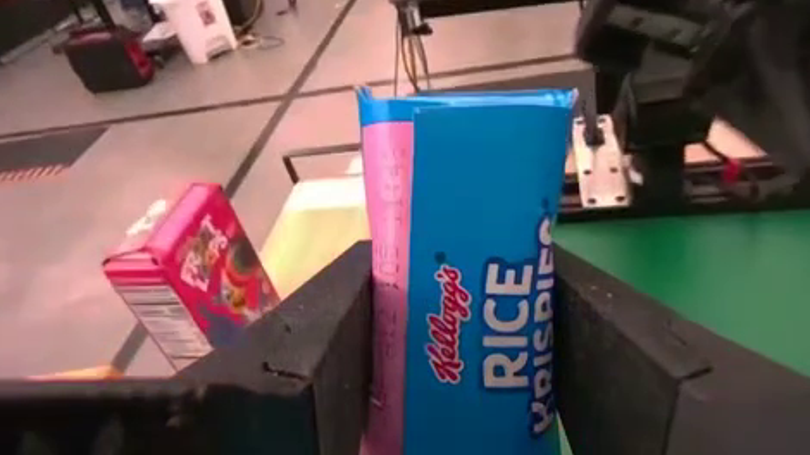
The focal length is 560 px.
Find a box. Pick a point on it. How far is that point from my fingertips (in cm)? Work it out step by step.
Where the fingertips would meet: pixel (456, 265), depth ≈ 11.0 cm
Box: pixel (183, 268), depth ≈ 31.0 cm
Ahead = object depth − fingertip depth = 31.0 − 11.0 = 20.0 cm
Right of the fingertips ≈ -13.3 cm
Down from the fingertips ≈ 3.7 cm
Total distance = √(ahead² + right² + down²) = √(20.0² + (-13.3)² + 3.7²) = 24.3 cm
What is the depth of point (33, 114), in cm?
373.0
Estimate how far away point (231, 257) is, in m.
0.352
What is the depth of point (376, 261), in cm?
9.2
